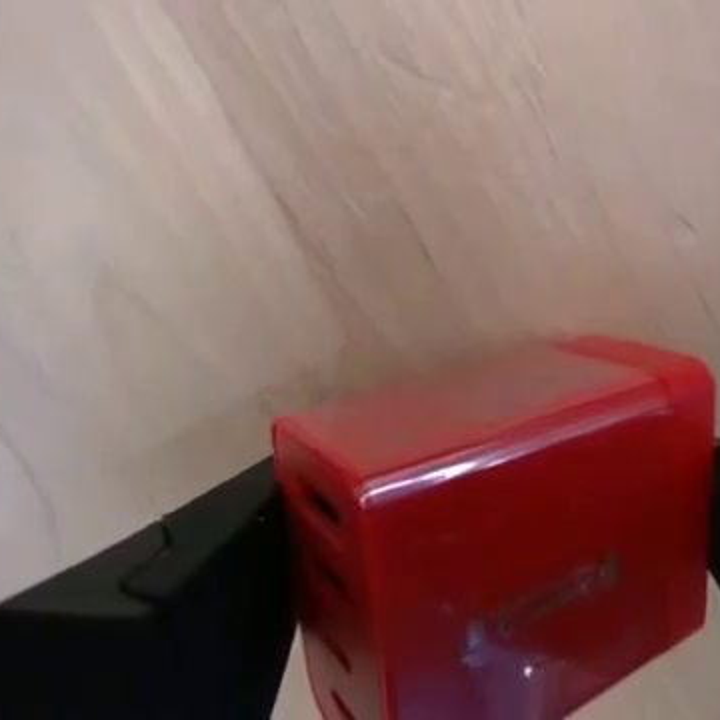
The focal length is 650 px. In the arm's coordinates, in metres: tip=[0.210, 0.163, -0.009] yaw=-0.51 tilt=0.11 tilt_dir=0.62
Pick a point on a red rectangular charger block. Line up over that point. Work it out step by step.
Red rectangular charger block: at (497, 487)
Going straight down, the gripper lands at: (510, 467)
Gap right in the picture ≈ -0.007 m
Gap up in the picture ≈ 0.012 m, after correcting for the viewing angle (in raw pixels, the point is below the landing spot)
Picture right, in the arm's axes = (cos(yaw), sin(yaw)) = (cos(-0.51), sin(-0.51)) = (0.873, -0.488)
Picture up, in the arm's axes = (-sin(yaw), cos(yaw)) = (0.488, 0.873)
Move = gap right × picture right + gap up × picture up = -0.007 × (0.873, -0.488) + 0.012 × (0.488, 0.873) = (0.000, 0.014) m
Target = tip + move = (0.210, 0.163) + (0.000, 0.014) = (0.210, 0.177) m
Distance to move = √(0.000² + 0.014²) = 0.014 m
Lined up before the move (within 0.02 m)? 0.014 < 0.02, so yes
